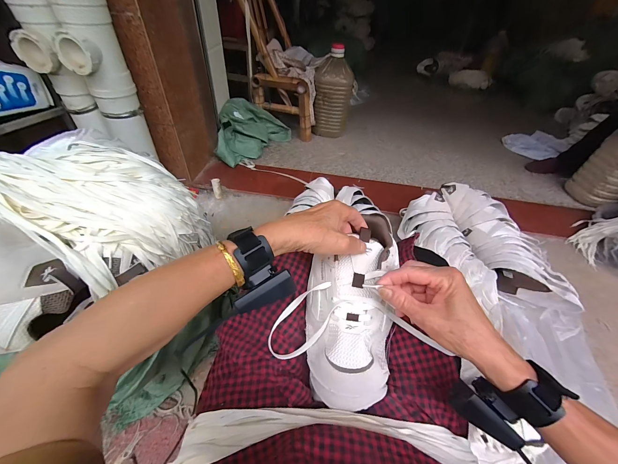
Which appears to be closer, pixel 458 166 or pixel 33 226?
pixel 33 226

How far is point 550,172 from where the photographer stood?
1.24 meters

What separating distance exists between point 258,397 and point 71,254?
326 millimetres

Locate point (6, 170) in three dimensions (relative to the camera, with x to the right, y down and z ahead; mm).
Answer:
(-458, -93, 395)

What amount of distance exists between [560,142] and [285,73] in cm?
152.2

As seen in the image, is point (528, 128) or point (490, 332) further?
point (528, 128)

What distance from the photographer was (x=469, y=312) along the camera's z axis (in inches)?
10.26

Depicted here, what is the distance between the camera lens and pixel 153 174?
474 millimetres

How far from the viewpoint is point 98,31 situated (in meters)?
0.65

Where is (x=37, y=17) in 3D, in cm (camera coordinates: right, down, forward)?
(-67.2, -52.9, 64.5)

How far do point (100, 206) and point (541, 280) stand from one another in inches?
40.13

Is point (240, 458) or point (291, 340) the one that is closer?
point (240, 458)

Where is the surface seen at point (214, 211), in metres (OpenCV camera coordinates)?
(-0.371, -0.082, 1.026)

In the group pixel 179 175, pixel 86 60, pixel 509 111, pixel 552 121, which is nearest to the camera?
pixel 86 60

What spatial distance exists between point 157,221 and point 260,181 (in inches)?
29.01

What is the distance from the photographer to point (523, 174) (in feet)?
4.08

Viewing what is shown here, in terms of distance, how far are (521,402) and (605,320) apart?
91.3 centimetres

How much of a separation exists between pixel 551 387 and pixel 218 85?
144.3 centimetres

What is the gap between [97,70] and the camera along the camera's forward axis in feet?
2.21

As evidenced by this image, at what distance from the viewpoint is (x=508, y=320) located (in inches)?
30.17

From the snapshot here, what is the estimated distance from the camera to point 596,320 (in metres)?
0.81

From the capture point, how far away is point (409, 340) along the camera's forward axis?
0.36m

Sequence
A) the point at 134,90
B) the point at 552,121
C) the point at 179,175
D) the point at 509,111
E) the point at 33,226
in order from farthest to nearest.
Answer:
1. the point at 509,111
2. the point at 552,121
3. the point at 179,175
4. the point at 134,90
5. the point at 33,226
